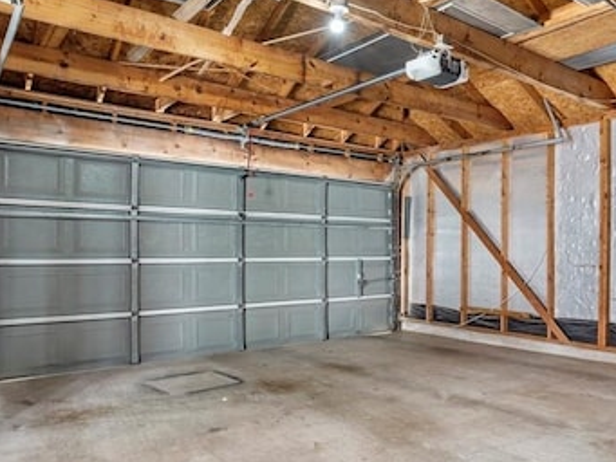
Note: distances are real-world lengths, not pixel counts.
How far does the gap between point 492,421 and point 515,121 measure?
4.22 m

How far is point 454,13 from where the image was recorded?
3677 mm

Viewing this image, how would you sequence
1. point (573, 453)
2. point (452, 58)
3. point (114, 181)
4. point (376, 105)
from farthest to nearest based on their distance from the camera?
point (376, 105)
point (114, 181)
point (452, 58)
point (573, 453)

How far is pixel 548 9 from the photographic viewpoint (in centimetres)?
416

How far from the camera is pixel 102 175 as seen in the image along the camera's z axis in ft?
18.4

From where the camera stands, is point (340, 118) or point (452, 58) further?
point (340, 118)

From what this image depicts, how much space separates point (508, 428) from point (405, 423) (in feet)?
2.23

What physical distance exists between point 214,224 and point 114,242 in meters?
1.15

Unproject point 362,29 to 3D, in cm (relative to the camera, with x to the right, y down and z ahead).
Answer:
(44, -157, 410)

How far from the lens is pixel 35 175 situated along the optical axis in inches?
207

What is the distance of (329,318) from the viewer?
285 inches

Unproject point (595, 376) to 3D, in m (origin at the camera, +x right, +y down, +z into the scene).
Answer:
(2.76, 1.40, 4.76)

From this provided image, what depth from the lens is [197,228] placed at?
6171mm

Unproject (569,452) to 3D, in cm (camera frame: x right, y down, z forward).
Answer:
(154, 130, 291)

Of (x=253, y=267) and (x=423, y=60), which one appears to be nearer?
(x=423, y=60)

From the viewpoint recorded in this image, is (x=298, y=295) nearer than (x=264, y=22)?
No

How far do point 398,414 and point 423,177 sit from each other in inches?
184

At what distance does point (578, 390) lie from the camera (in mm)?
4251

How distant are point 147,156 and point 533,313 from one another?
4.91m

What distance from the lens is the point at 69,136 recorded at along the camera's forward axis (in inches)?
214

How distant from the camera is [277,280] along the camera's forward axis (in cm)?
673

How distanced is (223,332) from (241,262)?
87 centimetres

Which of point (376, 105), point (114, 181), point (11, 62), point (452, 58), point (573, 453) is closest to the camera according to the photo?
point (573, 453)
